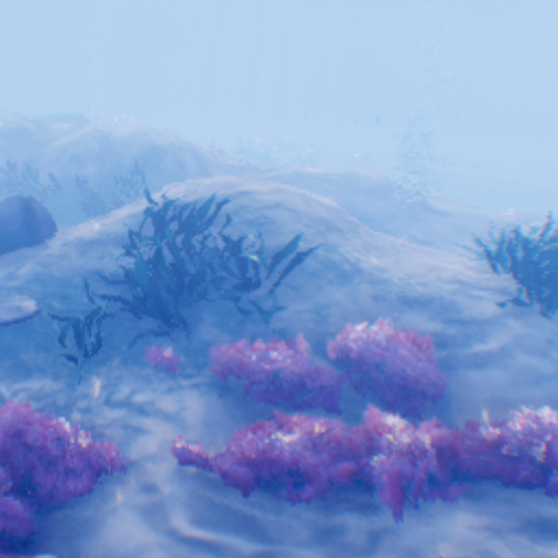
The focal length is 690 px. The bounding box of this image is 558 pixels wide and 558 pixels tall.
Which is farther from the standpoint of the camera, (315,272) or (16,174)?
(16,174)

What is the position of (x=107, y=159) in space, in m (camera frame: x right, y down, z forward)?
(-4.93, -3.42, 19.04)

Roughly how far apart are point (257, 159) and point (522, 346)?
110 ft

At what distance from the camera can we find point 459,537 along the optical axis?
6.60 meters

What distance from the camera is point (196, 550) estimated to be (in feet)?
20.3

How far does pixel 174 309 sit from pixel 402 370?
289 centimetres

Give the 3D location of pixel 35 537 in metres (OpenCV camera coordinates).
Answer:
(-2.23, 2.34, 6.19)

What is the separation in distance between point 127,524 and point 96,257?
206 inches

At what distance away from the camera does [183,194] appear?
1220 centimetres

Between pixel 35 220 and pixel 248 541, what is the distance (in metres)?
7.22

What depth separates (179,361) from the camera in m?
8.66

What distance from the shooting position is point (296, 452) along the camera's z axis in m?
6.96

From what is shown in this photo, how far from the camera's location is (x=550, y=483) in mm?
7319

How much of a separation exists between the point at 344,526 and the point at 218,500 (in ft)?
3.72

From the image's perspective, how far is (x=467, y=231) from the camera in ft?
66.6

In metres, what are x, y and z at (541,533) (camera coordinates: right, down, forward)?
(2.11, 2.12, 6.81)

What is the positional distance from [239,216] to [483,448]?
16.8 feet

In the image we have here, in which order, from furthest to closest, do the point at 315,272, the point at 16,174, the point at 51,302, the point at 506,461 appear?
the point at 16,174 → the point at 315,272 → the point at 51,302 → the point at 506,461

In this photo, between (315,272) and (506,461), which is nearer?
(506,461)

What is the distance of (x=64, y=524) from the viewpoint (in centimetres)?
629

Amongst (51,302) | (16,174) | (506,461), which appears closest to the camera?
(506,461)

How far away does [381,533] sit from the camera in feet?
21.7

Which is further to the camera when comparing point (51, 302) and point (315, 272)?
point (315, 272)
